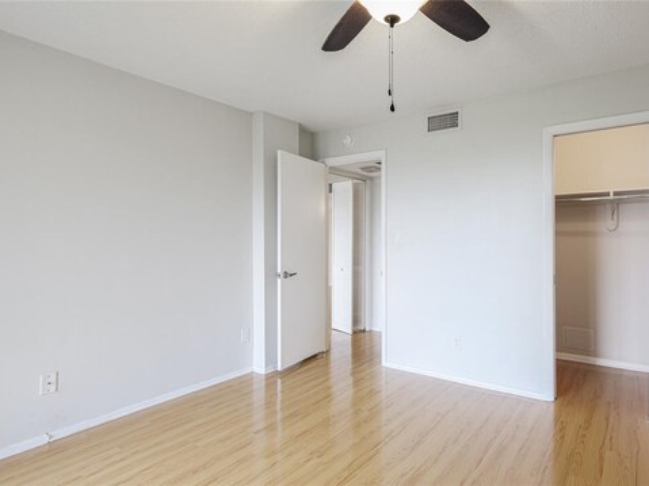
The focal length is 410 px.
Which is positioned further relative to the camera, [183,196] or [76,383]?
[183,196]

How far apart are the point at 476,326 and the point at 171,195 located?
263 cm

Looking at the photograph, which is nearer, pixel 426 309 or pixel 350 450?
pixel 350 450

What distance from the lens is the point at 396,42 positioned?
92.6 inches

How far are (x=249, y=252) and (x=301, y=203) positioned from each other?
66cm

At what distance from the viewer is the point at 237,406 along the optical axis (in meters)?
3.06

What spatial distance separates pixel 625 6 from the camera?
1.87 metres

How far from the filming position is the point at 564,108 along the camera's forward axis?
9.28ft

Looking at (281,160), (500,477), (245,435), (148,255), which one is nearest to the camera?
(500,477)

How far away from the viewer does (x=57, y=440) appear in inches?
105

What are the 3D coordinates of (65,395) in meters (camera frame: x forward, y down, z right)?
(2.72, 0.95, -1.59)

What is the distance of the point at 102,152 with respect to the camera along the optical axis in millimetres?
2865

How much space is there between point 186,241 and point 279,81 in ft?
4.67

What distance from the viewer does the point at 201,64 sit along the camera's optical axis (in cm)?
280

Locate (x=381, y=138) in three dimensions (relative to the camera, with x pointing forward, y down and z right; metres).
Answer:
(3.86, -1.00, 0.55)

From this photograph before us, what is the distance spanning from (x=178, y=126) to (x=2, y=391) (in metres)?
2.02

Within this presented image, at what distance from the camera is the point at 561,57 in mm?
2441

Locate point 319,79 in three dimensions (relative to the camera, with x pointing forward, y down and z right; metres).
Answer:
(2.96, -1.18, -0.03)

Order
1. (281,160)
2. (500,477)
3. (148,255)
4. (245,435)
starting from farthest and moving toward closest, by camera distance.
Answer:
1. (281,160)
2. (148,255)
3. (245,435)
4. (500,477)

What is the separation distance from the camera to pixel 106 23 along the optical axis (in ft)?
7.66

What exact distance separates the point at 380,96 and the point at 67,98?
83.1 inches

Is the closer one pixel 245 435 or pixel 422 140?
pixel 245 435

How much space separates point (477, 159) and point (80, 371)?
126 inches
